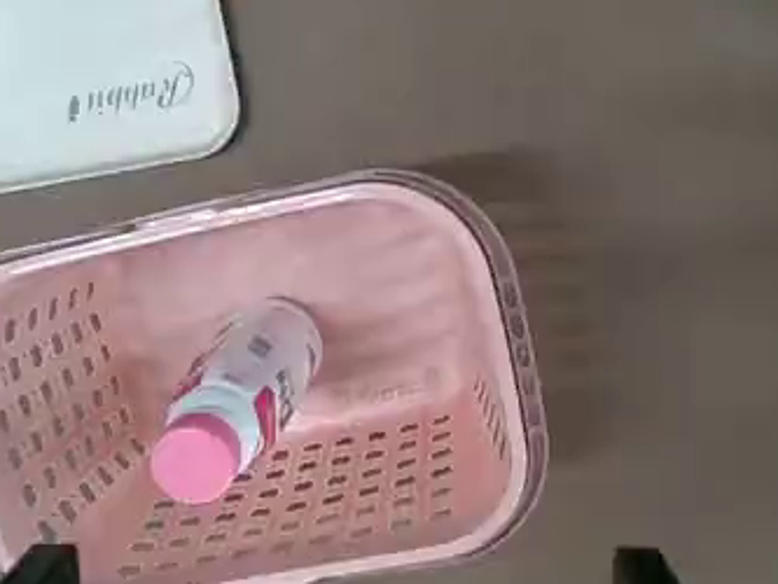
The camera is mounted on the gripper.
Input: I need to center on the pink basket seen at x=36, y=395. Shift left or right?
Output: left
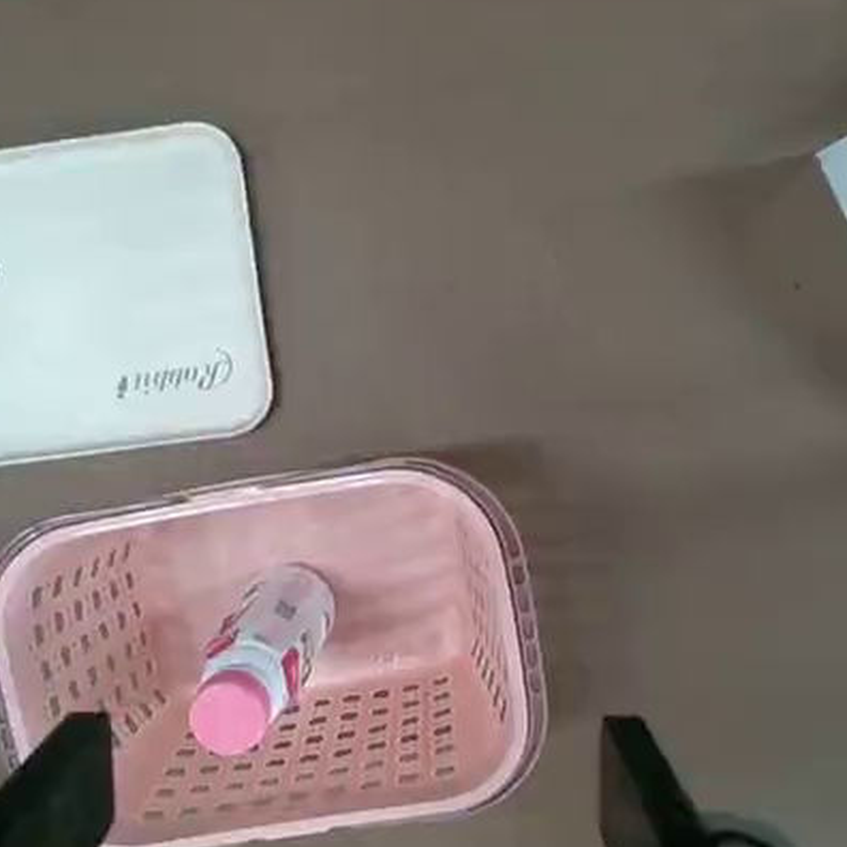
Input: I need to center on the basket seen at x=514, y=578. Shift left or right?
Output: right
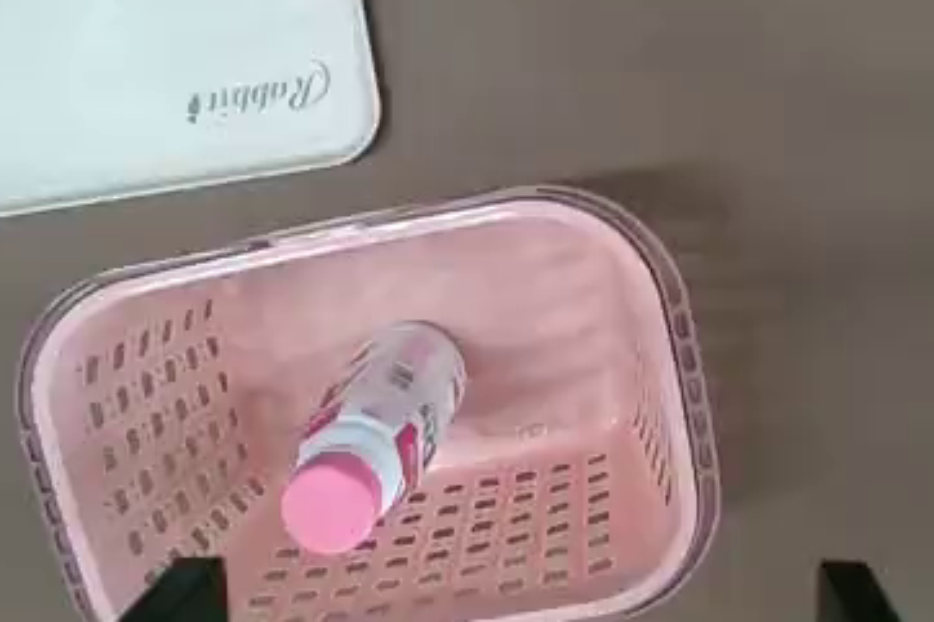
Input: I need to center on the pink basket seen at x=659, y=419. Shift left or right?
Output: right
